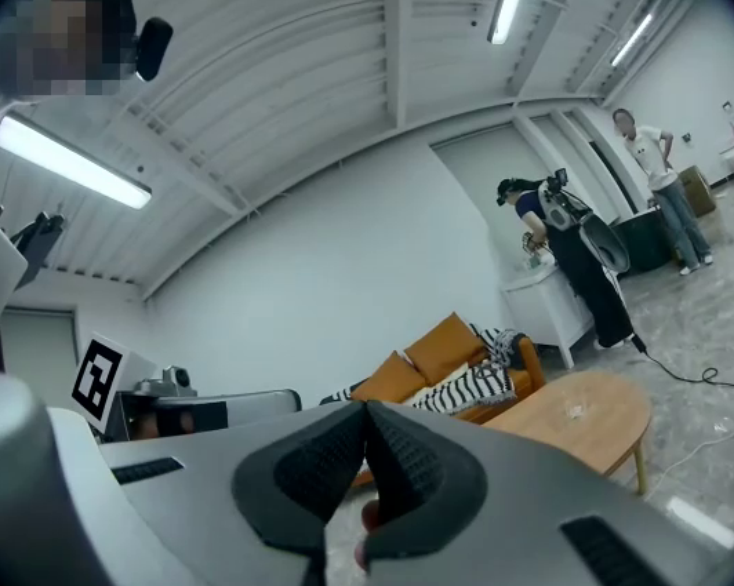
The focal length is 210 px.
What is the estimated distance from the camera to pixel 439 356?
5.179 feet

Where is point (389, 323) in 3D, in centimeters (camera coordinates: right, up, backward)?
(20.9, -27.8, -187.8)

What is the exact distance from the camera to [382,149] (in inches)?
84.07

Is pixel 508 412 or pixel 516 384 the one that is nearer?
pixel 508 412

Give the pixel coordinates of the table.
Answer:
(582, 418)

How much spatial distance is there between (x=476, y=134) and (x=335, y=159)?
201.4 cm

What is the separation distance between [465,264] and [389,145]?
5.316 feet

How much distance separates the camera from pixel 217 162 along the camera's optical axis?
1499 millimetres

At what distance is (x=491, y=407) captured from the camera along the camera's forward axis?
1047 mm

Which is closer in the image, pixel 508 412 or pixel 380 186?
pixel 508 412

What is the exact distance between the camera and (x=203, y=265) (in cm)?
213.5

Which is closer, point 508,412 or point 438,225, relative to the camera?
point 508,412

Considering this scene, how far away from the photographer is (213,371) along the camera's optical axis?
194.8 cm

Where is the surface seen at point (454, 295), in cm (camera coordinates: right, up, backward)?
(82.2, -2.4, -186.3)

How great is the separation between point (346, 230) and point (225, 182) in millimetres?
1366

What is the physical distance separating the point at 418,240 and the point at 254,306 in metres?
1.799

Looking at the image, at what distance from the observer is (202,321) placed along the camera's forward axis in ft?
6.692

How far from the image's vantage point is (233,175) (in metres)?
1.737
